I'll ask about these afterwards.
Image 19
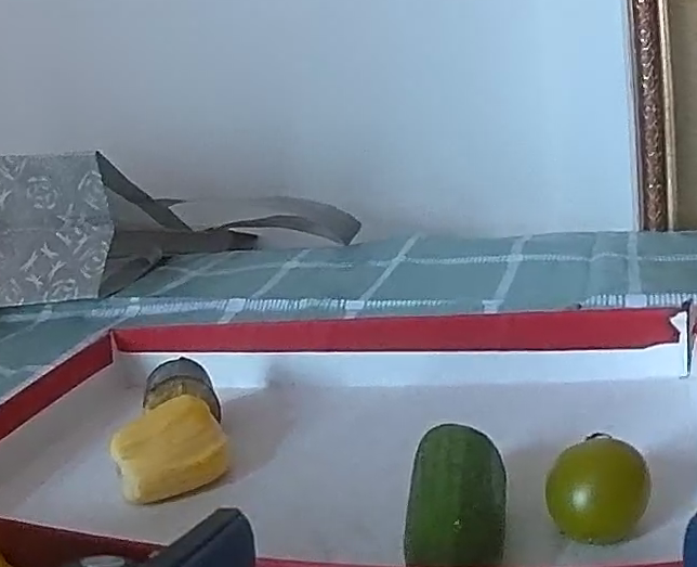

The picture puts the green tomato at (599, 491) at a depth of 237 millimeters.
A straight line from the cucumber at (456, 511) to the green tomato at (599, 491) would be 45 millimeters long.
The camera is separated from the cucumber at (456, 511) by 238 millimeters.
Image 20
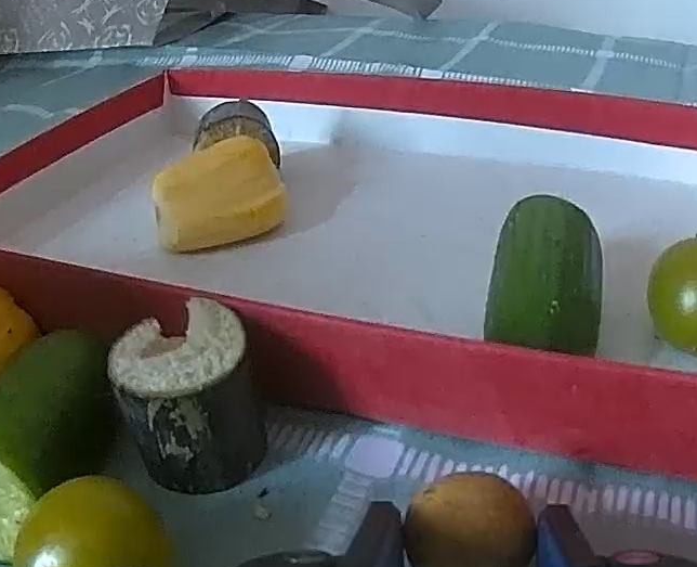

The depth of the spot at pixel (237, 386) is 187 millimeters.
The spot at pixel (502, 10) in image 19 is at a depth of 778 millimeters.
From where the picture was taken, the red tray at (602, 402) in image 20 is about 173 millimeters away.
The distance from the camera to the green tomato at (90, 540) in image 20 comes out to 146 millimeters.
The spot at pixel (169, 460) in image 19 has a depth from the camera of 317 millimeters.
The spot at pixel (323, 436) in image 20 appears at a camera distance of 208 millimeters.
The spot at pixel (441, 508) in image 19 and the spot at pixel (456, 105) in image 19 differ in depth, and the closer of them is the spot at pixel (441, 508) in image 19.
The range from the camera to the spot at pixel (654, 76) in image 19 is 651 millimeters.
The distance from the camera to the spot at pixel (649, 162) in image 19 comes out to 674 millimeters.
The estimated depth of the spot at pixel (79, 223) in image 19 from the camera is 626 millimeters.
